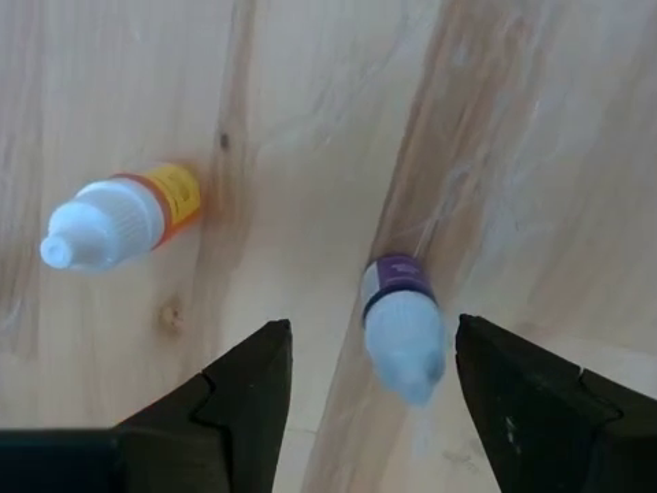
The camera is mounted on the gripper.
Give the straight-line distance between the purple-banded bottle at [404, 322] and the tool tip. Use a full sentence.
The purple-banded bottle at [404, 322] lies roughly 1.1 centimetres from the fingertips.
